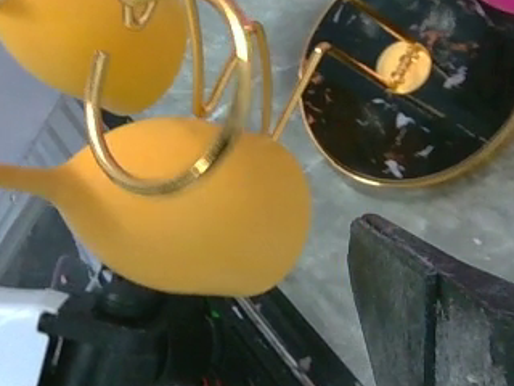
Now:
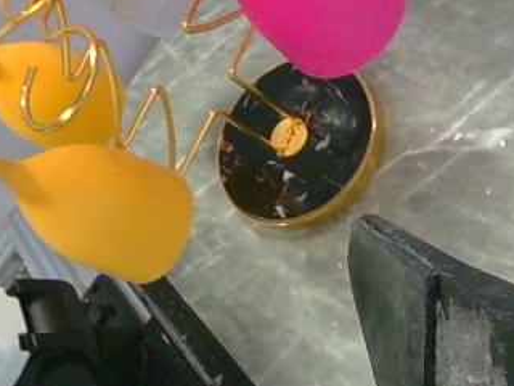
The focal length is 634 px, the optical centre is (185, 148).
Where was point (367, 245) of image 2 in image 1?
on the gripper
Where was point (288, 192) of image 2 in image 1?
[404, 143]
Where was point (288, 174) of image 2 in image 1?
[403, 118]
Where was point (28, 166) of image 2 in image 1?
[75, 168]
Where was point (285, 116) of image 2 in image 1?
[397, 38]
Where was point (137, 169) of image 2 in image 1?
[236, 157]
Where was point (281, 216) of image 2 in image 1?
[396, 175]
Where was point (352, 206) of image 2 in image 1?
[495, 164]
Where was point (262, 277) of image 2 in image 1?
hidden
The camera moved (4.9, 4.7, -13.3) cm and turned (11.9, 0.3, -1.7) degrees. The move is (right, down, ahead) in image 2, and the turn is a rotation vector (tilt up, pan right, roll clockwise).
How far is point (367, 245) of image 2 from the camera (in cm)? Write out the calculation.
Match in image 1: it moves with the camera, so can't triangulate
Depth ≈ 13.7 cm
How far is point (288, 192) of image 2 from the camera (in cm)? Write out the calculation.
Match in image 1: (404, 143)
Lens distortion: small
With the camera's turn undone = (404, 143) rotated by (-11.9, -0.3, 1.7) degrees = (403, 283)
Disparity in x = 403 - 288 = 115 px
Pixels from centre = 403 - 185 = 218 px
Depth = (focal length × move right - pixels from centre × move ahead) / disparity = (634 × 4.9 - 218 × (-13.3)) / 115 = (3106.6 - (-2899.4)) / 115 = 6006 / 115 = 52.2 cm
